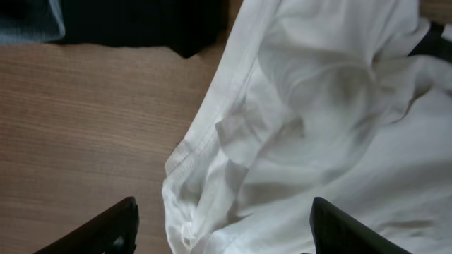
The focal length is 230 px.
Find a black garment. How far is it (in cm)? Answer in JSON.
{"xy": [178, 24], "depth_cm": 11.2}
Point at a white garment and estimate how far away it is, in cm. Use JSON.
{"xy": [308, 130], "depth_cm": 13.1}
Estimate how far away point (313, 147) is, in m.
0.134
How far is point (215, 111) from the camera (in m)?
0.158
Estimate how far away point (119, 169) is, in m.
0.191
